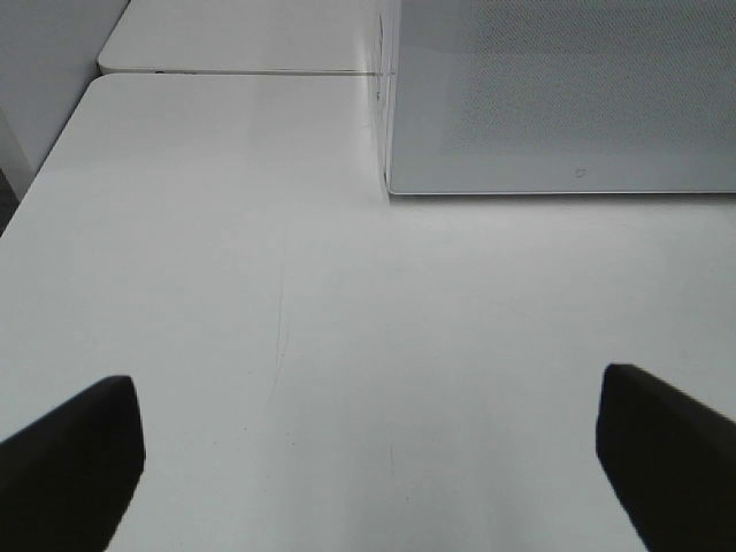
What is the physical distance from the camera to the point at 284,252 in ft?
1.669

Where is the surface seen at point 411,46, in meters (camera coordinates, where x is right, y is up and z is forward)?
(0.034, 0.155, 0.431)

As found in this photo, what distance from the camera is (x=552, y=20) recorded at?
42.5 cm

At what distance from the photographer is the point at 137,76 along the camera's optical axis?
70.3 centimetres

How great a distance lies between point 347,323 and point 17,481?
38.0 centimetres

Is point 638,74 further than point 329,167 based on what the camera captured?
No

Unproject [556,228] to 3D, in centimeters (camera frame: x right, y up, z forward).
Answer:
(17.8, 2.1, 53.2)

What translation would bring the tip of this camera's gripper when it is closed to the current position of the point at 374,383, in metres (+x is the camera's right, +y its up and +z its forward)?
(0.006, -0.067, 0.301)

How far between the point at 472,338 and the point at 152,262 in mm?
282

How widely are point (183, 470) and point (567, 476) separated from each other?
25.3cm

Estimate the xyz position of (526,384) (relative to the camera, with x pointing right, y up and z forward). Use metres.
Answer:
(0.119, -0.099, 0.422)

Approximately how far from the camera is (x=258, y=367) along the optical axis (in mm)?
430

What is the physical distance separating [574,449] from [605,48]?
30.0cm

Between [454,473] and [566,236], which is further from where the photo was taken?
[566,236]

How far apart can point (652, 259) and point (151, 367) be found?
43.0 centimetres

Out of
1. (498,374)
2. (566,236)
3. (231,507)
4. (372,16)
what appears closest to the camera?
(231,507)

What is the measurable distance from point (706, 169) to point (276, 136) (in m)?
0.431

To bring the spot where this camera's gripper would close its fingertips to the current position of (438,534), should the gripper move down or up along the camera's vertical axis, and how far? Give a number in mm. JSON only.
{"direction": "down", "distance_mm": 142}

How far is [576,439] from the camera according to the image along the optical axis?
394mm

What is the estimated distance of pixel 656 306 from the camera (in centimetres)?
47.2

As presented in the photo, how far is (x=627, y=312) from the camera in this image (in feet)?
1.534

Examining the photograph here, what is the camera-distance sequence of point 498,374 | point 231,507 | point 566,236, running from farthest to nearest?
point 566,236, point 498,374, point 231,507

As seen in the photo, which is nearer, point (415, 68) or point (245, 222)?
point (415, 68)

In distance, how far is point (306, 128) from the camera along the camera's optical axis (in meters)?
0.636

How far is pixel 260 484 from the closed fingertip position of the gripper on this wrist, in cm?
28.6

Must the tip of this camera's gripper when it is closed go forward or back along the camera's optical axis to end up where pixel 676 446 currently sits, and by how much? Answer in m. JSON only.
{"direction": "back", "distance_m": 0.027}

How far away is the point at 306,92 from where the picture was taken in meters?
0.685
